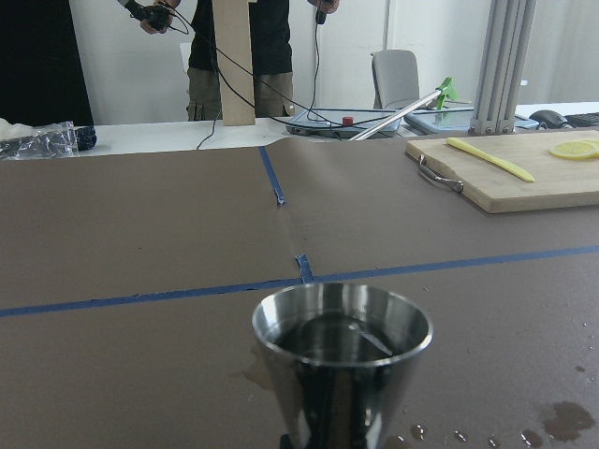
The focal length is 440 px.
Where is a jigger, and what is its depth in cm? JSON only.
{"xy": [342, 345], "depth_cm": 19.2}
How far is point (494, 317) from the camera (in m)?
0.309
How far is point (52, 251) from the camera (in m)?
0.405
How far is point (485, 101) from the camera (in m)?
0.713
